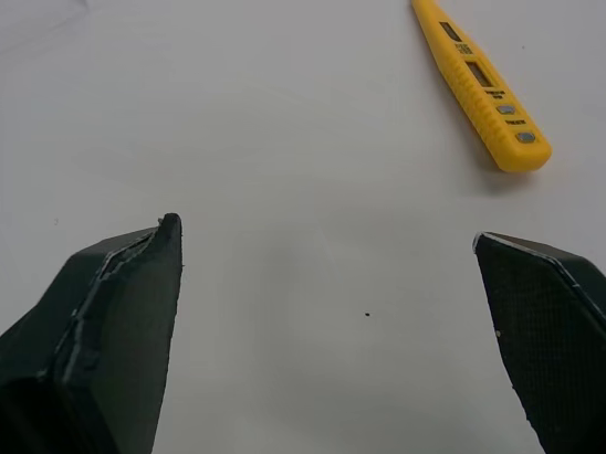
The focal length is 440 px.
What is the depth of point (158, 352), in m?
0.079
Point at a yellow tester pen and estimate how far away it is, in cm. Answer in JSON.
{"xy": [519, 148], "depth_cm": 16.1}
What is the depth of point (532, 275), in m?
0.076
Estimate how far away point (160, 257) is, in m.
0.081
